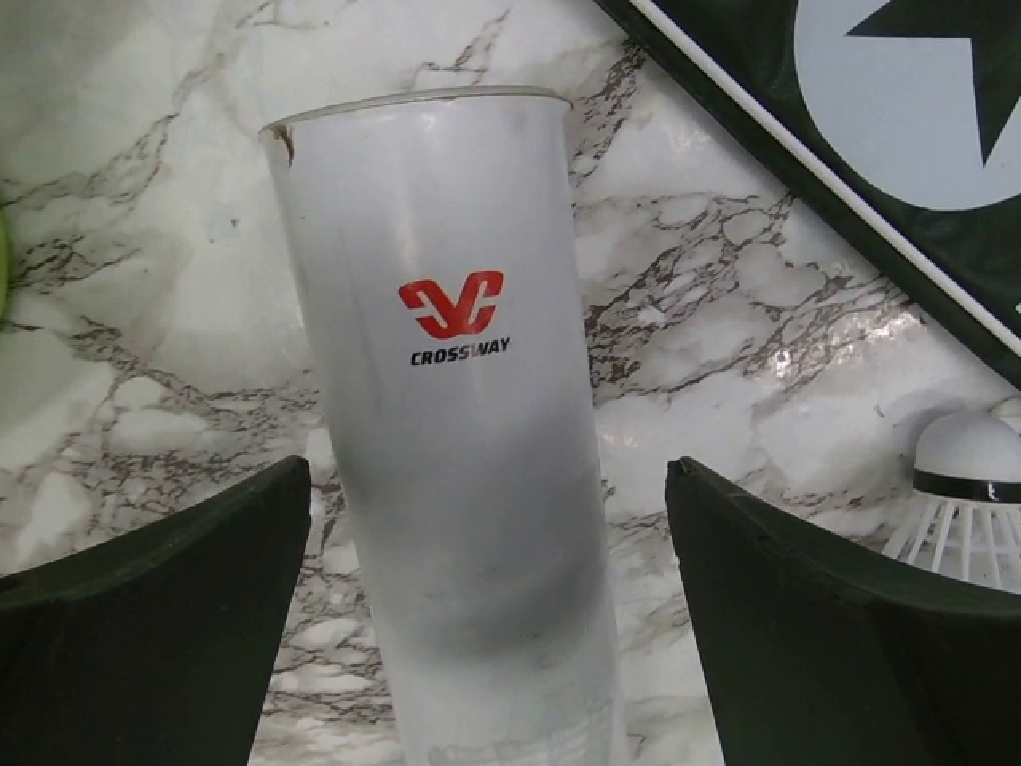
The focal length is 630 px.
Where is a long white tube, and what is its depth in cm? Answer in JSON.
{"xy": [447, 398], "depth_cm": 12.6}
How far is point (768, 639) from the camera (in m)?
0.090
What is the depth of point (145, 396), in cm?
20.1
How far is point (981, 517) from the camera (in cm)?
16.7
